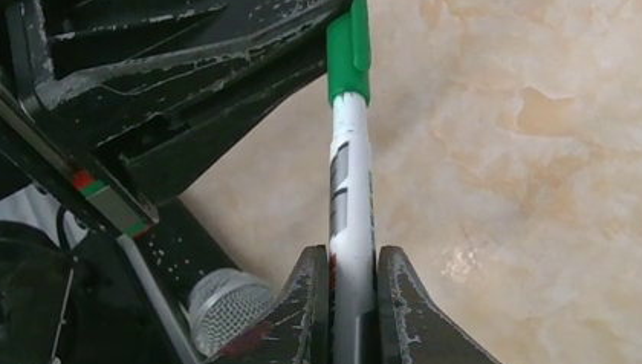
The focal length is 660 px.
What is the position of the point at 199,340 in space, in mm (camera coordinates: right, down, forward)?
(-65, 86, 367)

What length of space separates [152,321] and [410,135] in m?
0.20

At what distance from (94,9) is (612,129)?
262 millimetres

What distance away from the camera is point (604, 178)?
33.3cm

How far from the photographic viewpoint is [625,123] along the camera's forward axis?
339mm

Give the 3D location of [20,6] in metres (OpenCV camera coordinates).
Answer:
(-0.084, -0.049, 0.193)

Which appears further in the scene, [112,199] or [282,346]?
[112,199]

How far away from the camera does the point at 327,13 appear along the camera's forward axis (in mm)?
180

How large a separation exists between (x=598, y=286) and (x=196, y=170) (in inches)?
8.41

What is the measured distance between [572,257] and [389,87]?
0.16 m

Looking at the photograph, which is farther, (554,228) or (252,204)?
(252,204)

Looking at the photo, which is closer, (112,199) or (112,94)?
(112,94)

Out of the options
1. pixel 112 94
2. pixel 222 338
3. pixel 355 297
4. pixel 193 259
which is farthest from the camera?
pixel 193 259

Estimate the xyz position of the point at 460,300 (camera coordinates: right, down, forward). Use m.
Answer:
(0.074, 0.063, 0.346)

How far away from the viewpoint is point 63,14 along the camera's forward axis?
0.21 metres

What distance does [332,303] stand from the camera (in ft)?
0.35

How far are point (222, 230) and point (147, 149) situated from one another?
25.8cm

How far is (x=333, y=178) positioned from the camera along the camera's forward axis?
0.15 metres

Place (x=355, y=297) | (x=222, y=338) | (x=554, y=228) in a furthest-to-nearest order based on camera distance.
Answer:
1. (x=222, y=338)
2. (x=554, y=228)
3. (x=355, y=297)

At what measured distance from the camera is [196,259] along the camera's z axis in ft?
1.34

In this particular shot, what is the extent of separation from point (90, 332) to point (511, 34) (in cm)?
30.3

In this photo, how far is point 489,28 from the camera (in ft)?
1.33

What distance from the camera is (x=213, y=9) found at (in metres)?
0.19
